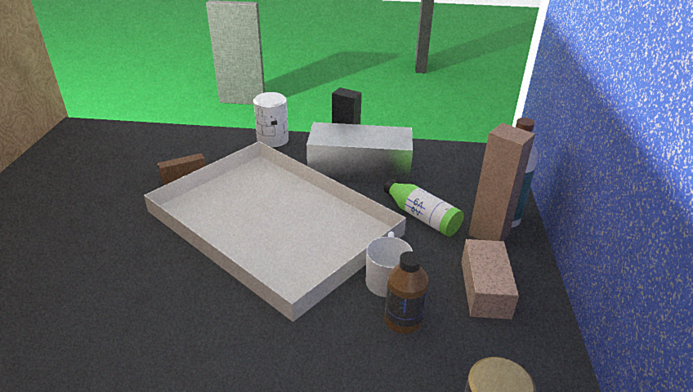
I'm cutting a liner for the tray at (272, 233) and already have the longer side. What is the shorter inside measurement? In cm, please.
27.9

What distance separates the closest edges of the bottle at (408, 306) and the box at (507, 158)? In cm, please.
21.5

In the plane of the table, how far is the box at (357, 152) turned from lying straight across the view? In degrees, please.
5

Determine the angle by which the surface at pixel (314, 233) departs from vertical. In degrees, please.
90

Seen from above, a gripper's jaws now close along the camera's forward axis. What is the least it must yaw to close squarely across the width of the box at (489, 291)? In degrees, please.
86

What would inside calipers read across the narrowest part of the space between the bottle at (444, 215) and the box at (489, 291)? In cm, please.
5.9

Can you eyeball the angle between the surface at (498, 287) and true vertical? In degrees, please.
90

